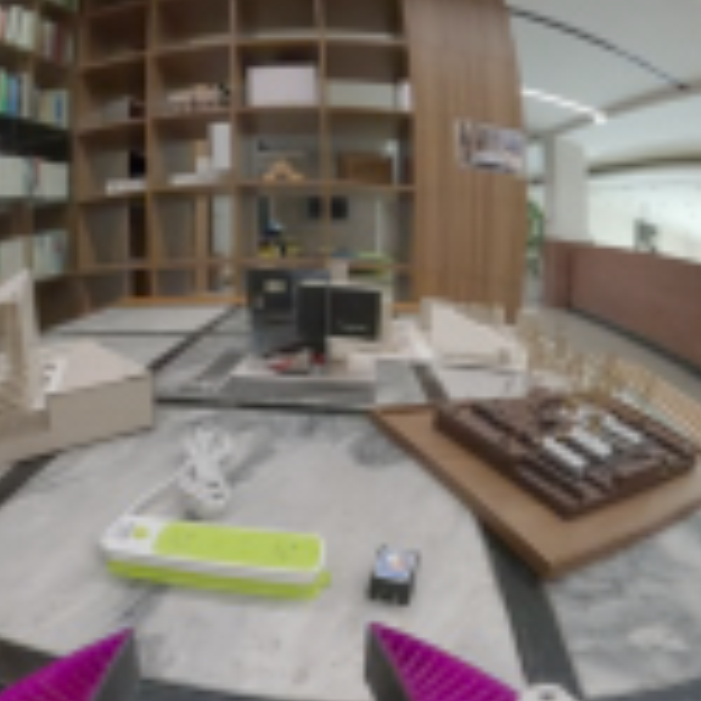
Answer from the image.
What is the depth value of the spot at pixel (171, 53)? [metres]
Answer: Approx. 2.698m
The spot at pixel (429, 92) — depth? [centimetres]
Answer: Approx. 276.5cm
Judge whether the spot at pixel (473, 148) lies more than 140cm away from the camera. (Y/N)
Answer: Y
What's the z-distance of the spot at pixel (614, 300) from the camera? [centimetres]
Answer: Approx. 621.6cm
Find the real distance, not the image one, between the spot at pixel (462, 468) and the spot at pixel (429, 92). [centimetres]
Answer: Approx. 281.9cm
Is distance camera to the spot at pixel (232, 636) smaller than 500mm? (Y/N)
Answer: Y
